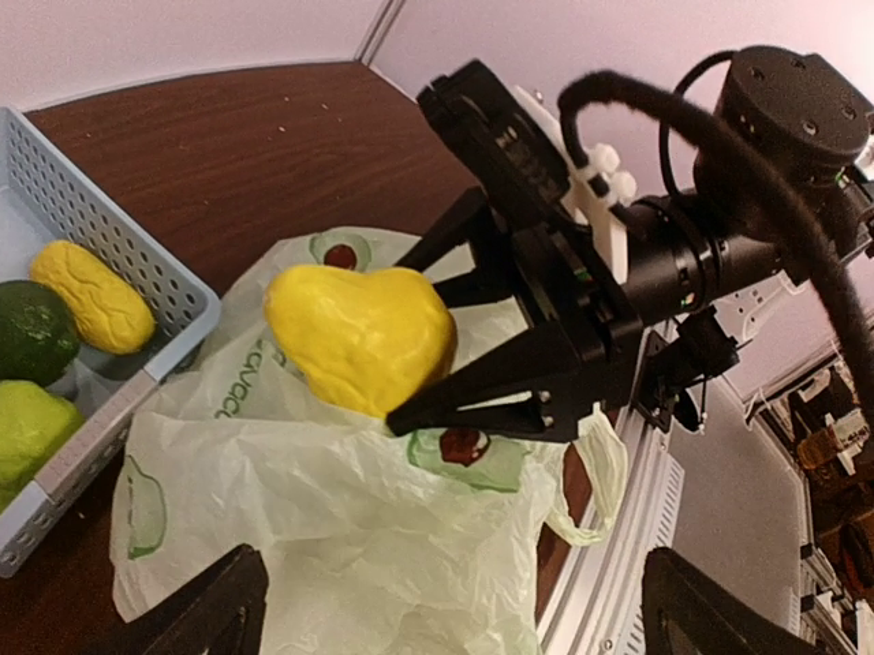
<question>width of the yellow pear-shaped fruit @ (359, 336) (cm)?</question>
<answer>roughly 6.3 cm</answer>
<question>I'd like the distance from the camera to the yellow pear-shaped fruit @ (359, 336). In cm, please.</question>
<answer>roughly 16.4 cm</answer>
